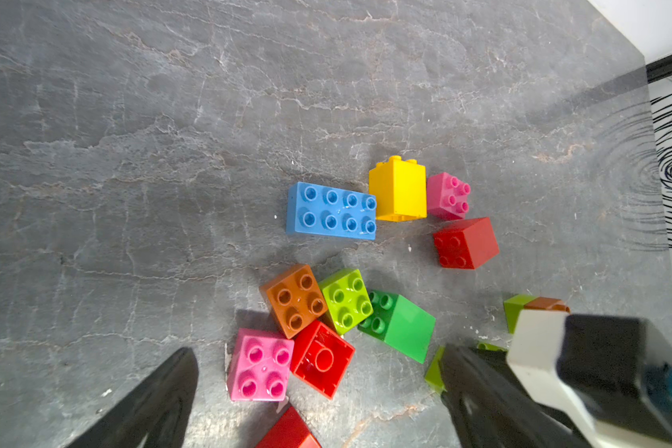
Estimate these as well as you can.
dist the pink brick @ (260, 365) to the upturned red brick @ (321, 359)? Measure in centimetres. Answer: 4.0 centimetres
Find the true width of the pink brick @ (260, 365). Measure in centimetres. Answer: 3.4 centimetres
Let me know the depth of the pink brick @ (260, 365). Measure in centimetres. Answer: 15.2 centimetres
